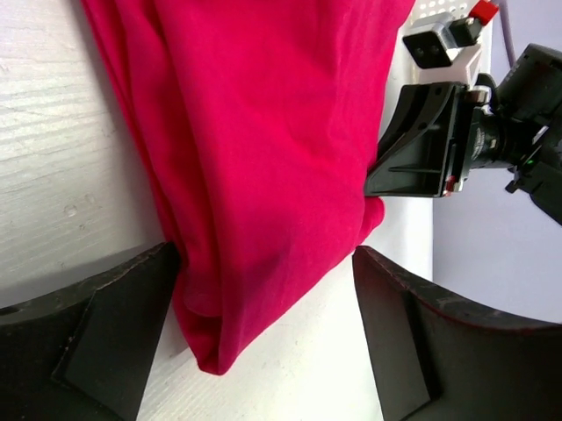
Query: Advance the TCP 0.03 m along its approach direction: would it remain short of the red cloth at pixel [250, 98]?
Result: yep
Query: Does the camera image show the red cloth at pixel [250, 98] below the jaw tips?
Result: nope
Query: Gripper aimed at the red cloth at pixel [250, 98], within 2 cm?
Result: nope
